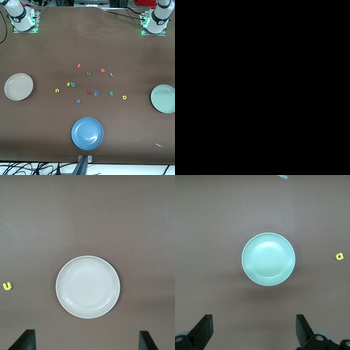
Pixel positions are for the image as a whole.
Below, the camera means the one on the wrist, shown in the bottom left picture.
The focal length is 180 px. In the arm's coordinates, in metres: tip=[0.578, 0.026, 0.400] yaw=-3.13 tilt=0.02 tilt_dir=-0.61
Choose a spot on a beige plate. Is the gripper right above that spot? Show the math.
Beige plate: pixel (88, 287)
Going straight down, the gripper lands at: (97, 276)
Offset right in the image ≈ -0.031 m
Offset up in the image ≈ -0.038 m
Image right, in the arm's axes = (cos(yaw), sin(yaw)) = (cos(-3.13), sin(-3.13)) = (-1.000, -0.012)
Image up, in the arm's axes = (-sin(yaw), cos(yaw)) = (0.012, -1.000)
Move = offset right * image right + offset up * image up = -0.031 * (-1.000, -0.012) + (-0.038) * (0.012, -1.000) = (0.031, 0.038) m
New position = tip + move = (0.578, 0.026) + (0.031, 0.038) = (0.609, 0.064) m
Distance to move = sqrt(0.031^2 + 0.038^2) = 0.049 m
Lined up (within 0.02 m)? 0.049 >= 0.02, so no
